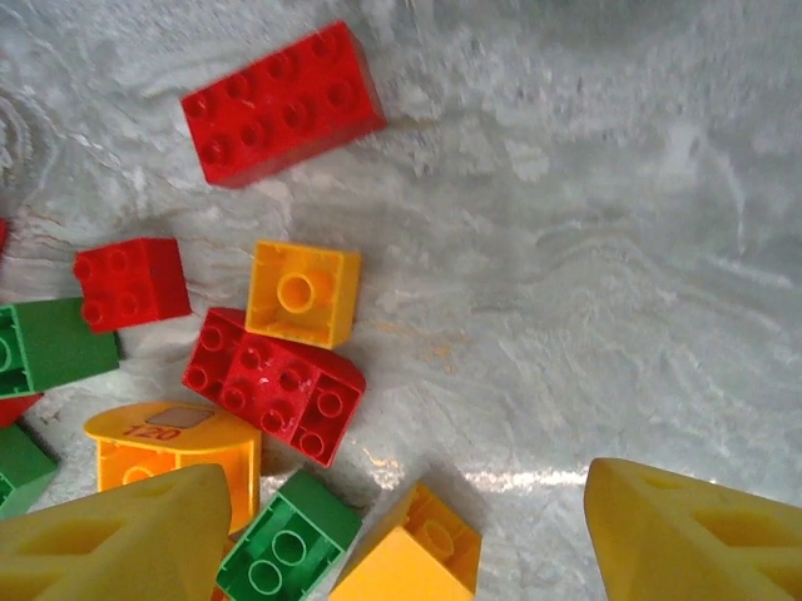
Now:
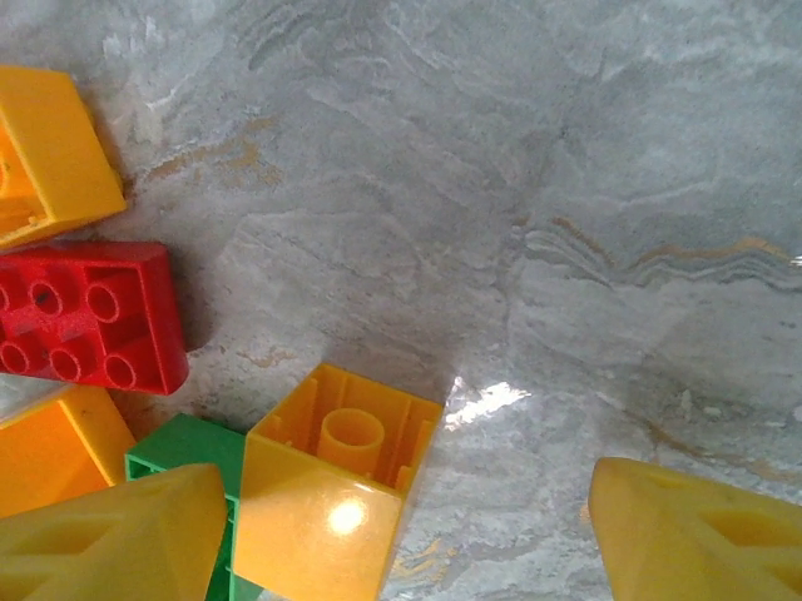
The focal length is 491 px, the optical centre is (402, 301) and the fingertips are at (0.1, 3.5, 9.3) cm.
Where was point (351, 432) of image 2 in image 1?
[436, 539]
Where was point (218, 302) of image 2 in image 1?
[369, 414]
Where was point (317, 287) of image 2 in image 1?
[442, 438]
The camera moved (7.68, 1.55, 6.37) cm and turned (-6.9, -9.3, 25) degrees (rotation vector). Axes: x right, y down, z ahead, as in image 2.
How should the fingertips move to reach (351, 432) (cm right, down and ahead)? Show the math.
Same point in image 1: (436, 539)
Lens distortion: small
Without the rotation = (436, 539) rotated by (6.9, 9.3, -25) degrees = (597, 426)
Disparity in x = 597 - 351 = 246 px
Pixels from centre = 597 - 402 = 195 px
Depth = (focal length * move right - pixels from centre * move ahead) / disparity = (491 * 7.68 - 195 * 6.37) / 246 = (3770.88 - 1242.15) / 246 = 2528.73 / 246 = 10.3 cm
Right of the camera = (x - centre x) * depth / focal length = (351 - 402) * 10.3 / 491 = -1.1 cm
Down from the camera = (y - centre y) * depth / focal length = (432 - 301) * 10.3 / 491 = 2.7 cm
From the fingertips = (right, down, depth) - fingertips = (-1.1, 2.7, 10.3) - (0.1, 3.5, 9.3) = (-1.2, -0.8, 1.0) cm
Between the fingers? maybe
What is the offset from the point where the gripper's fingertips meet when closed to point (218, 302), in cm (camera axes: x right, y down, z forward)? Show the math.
Same point in image 1: (369, 414)
Lens distortion: small
Without the rotation = (369, 414) rotated by (6.9, 9.3, -25) degrees = (484, 342)
Disparity in x = 484 - 218 = 266 px
Pixels from centre = 484 - 402 = 82 px
Depth = (focal length * move right - pixels from centre * move ahead) / disparity = (491 * 7.68 - 82 * 6.37) / 266 = (3770.88 - 522.34) / 266 = 3248.54 / 266 = 12.2 cm
Right of the camera = (x - centre x) * depth / focal length = (218 - 402) * 12.2 / 491 = -4.6 cm
Down from the camera = (y - centre y) * depth / focal length = (302 - 301) * 12.2 / 491 = 0.0 cm
From the fingertips = (right, down, depth) - fingertips = (-4.6, 0.0, 12.2) - (0.1, 3.5, 9.3) = (-4.7, -3.5, 2.9) cm
Between the fingers? no
